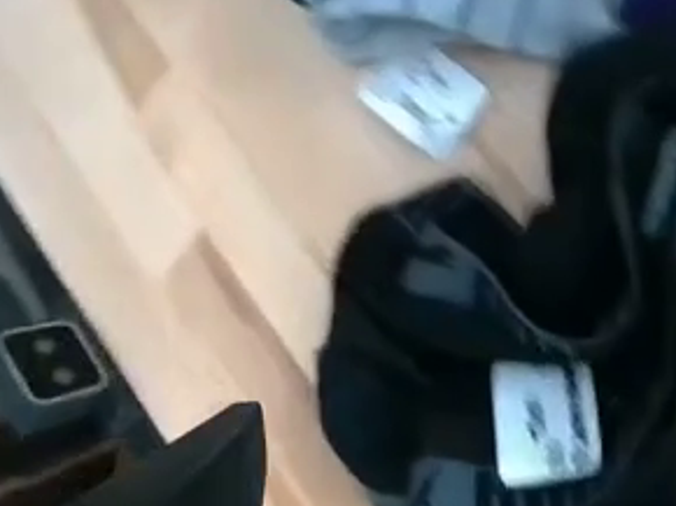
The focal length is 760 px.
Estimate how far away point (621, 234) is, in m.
0.230
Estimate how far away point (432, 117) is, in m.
0.305
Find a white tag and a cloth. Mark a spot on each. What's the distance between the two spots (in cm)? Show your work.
White tag: at (548, 441), depth ≈ 25.3 cm
Cloth: at (642, 283), depth ≈ 22.9 cm
Offset across the image ≈ 5.8 cm
Depth offset = 25.3 - 22.9 = 2.4 cm
Distance = sqrt(offset across the image^2 + depth offset^2) = sqrt(5.8^2 + 2.4^2) = 6.3 cm
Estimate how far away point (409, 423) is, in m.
0.294
